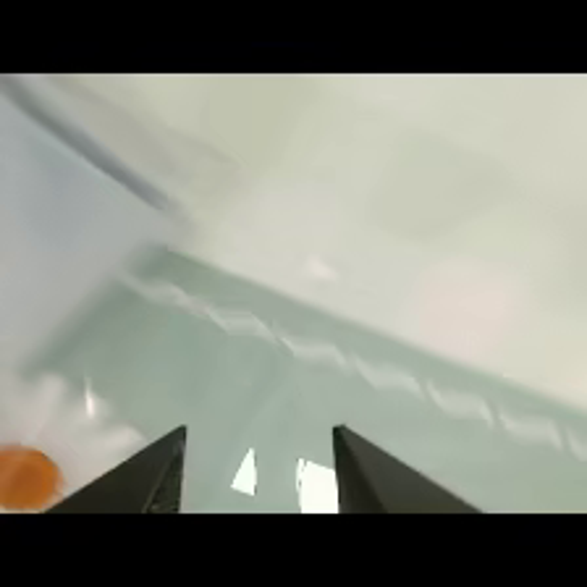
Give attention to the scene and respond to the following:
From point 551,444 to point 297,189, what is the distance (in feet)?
0.55

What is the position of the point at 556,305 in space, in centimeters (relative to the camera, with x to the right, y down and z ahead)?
(12.5, -0.9, 24.9)

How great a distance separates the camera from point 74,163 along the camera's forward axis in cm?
23.7

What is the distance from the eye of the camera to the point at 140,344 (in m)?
0.27

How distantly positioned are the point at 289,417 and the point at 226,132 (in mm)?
128

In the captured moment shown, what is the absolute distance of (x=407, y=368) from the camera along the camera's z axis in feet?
0.86

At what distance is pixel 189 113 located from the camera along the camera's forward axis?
0.744 feet

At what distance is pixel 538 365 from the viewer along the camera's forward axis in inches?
10.26

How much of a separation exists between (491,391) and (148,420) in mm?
156

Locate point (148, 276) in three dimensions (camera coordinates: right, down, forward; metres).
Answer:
(-0.045, -0.021, 0.252)

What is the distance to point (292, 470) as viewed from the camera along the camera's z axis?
28.6 cm

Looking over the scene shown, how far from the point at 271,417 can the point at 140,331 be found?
7.1 centimetres

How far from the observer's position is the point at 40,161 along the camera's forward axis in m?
0.24

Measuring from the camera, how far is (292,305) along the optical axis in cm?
25.4

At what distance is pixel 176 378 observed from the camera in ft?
0.89

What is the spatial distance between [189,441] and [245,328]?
0.207ft

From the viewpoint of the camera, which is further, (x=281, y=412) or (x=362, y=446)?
(x=281, y=412)

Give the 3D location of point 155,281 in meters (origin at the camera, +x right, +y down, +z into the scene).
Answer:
(-0.042, -0.019, 0.253)

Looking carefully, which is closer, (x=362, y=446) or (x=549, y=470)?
(x=362, y=446)

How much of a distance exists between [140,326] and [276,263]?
2.59 inches
